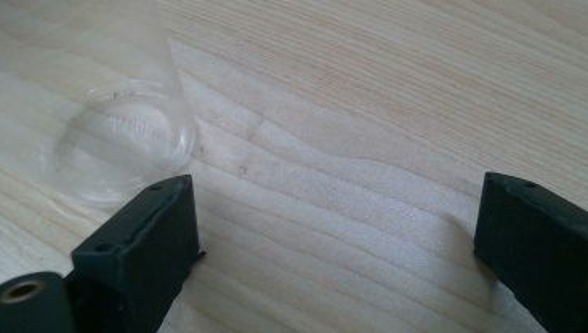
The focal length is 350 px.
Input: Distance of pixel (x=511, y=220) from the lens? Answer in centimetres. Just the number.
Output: 7.4
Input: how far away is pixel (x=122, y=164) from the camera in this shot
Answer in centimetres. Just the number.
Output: 11.6
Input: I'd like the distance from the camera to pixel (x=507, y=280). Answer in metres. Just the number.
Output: 0.077
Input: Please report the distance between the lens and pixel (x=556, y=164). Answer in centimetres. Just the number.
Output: 11.2
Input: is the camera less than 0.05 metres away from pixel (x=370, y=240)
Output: no
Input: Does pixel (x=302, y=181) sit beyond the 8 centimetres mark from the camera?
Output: yes
